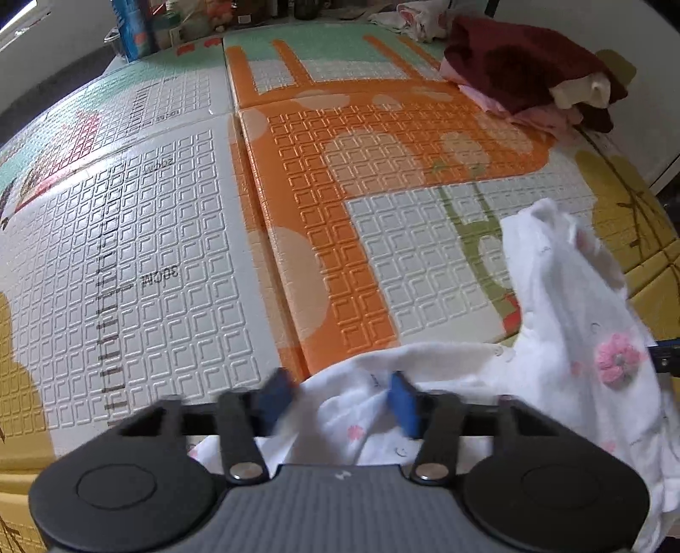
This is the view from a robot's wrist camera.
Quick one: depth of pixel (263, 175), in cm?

22.3 cm.

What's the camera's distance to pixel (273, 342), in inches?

7.0 in.

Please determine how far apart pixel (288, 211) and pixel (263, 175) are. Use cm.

4.2 cm.

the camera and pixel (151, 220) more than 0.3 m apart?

No.

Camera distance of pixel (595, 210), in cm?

25.5 cm.

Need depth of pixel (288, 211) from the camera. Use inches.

8.3 in.

